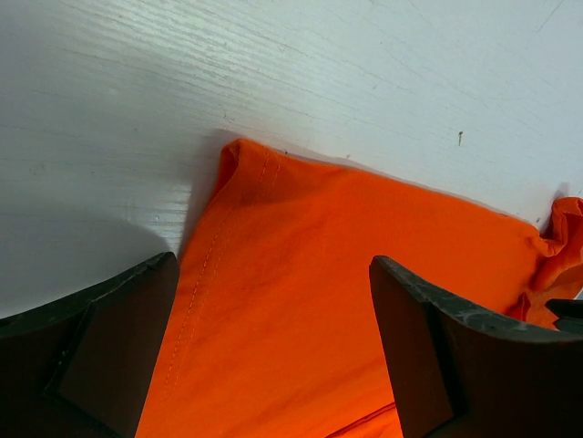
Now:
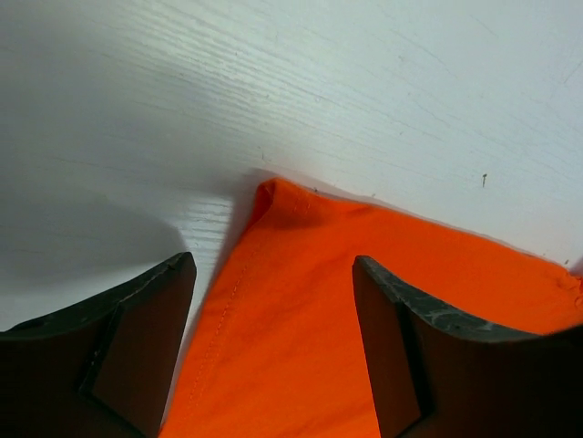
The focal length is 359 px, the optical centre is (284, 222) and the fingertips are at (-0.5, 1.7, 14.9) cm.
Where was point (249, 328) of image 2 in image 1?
[223, 305]
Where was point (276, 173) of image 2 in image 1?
[241, 134]
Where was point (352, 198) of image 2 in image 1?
[326, 160]
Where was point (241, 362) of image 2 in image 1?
[218, 341]
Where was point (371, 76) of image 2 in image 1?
[339, 21]
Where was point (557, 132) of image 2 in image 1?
[531, 86]
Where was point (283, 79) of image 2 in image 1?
[242, 24]
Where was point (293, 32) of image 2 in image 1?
out of view
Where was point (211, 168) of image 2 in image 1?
[167, 130]
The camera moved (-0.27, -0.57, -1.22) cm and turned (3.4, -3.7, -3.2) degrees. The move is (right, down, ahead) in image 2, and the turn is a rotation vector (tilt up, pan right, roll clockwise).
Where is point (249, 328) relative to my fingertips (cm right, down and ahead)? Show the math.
Match in image 1: (223, 305)
Lens distortion: small
Corrected for the turn = (223, 305) rotated by (-3.4, 3.7, 3.2) degrees = (241, 324)
Shift in x = 241 - 249 = -8 px, too small to triangulate
Estimated depth: about 19.0 cm
Right of the camera = (x - centre x) * depth / focal length = (249 - 284) * 19.0 / 359 = -1.9 cm
Down from the camera = (y - centre y) * depth / focal length = (328 - 222) * 19.0 / 359 = 5.6 cm
Offset = (right, down, depth) - fingertips = (-1.9, 5.6, 19.0) - (-0.5, 1.7, 14.9) = (-1.4, 3.9, 4.1) cm
Would the fingertips close on that exact spot? no
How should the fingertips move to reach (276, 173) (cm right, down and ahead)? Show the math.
Match in image 1: (241, 134)
Lens distortion: small
Corrected for the turn = (241, 134) rotated by (-3.4, 3.7, 3.2) degrees = (269, 155)
Shift in y = 155 - 173 = -18 px
Pixels from centre = 155 - 222 = -67 px
Depth = (focal length * move down - pixels from centre * move ahead) / shift = (359 * (-0.57) - (-67) * (-1.22)) / (-18) = (-204.63 - 81.74) / (-18) = -286.37 / (-18) = 15.9 cm
Right of the camera = (x - centre x) * depth / focal length = (276 - 284) * 15.9 / 359 = -0.4 cm
Down from the camera = (y - centre y) * depth / focal length = (173 - 222) * 15.9 / 359 = -2.2 cm
Offset = (right, down, depth) - fingertips = (-0.4, -2.2, 15.9) - (-0.5, 1.7, 14.9) = (0.1, -3.9, 1.0) cm
Would the fingertips close on that exact spot? no
